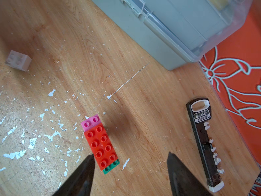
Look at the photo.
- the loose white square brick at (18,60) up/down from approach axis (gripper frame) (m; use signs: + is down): -0.04
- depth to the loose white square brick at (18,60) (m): 0.25
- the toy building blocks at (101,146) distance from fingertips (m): 0.10
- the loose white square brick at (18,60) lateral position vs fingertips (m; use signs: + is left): 0.26
